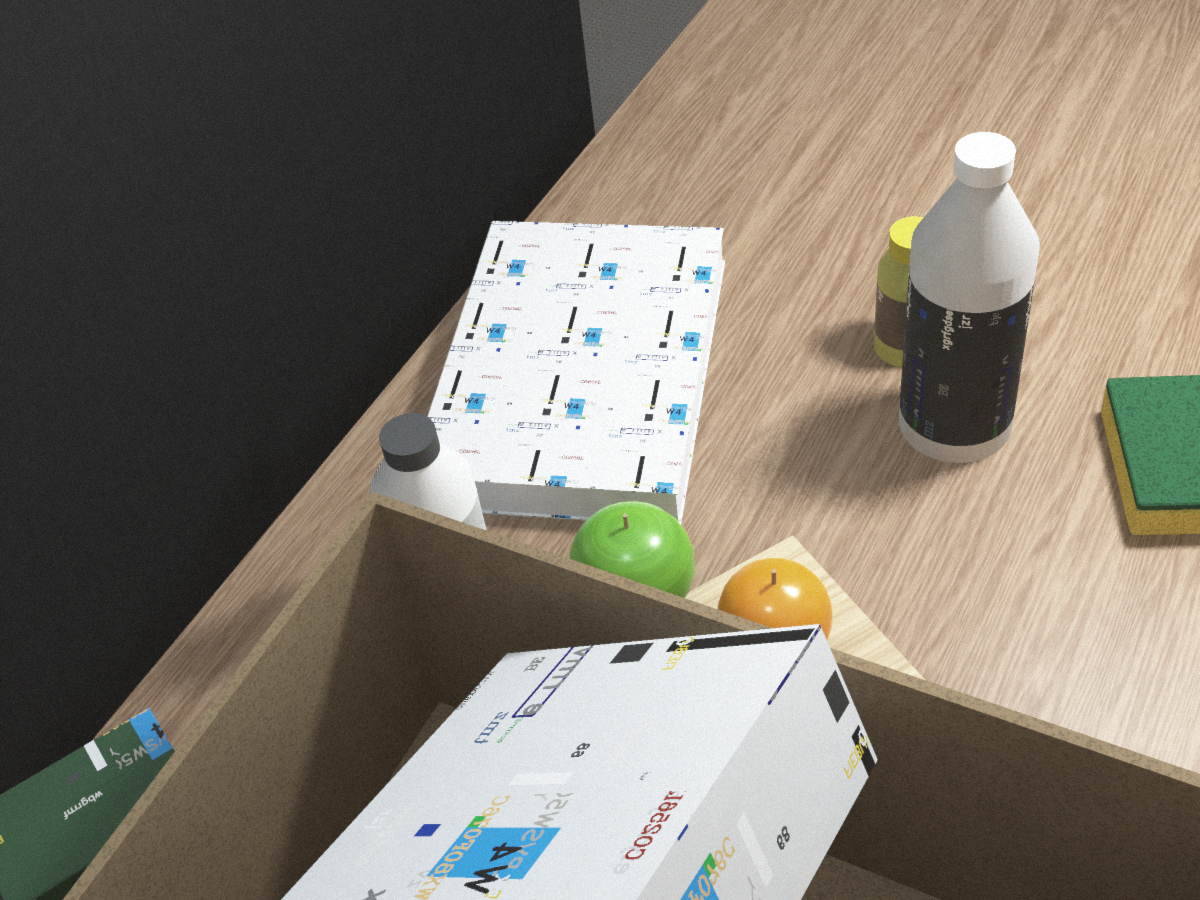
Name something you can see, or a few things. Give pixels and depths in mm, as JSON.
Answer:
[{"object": "bottle", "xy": [968, 309], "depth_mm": 807}]

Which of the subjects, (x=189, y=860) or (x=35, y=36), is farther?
(x=35, y=36)

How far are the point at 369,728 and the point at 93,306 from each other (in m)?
0.483

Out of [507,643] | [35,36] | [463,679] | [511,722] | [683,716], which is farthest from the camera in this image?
[35,36]

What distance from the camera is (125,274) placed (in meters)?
1.102

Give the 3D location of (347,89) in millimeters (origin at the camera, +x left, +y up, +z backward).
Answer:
(215, 307, -1275)

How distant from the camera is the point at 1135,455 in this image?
851 millimetres

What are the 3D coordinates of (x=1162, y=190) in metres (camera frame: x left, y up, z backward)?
(-0.392, 0.181, -1.046)

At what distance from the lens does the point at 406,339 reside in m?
1.480

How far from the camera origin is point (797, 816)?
53.9cm

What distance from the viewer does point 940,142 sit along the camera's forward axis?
3.632ft

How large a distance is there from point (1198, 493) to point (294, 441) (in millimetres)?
807

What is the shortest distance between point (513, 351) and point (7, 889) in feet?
1.430

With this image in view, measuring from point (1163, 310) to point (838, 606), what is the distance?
1.049 ft

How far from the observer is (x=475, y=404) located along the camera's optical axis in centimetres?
92.9

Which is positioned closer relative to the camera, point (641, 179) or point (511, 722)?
point (511, 722)

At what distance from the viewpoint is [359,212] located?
1.344m

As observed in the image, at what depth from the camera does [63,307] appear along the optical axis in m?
1.056
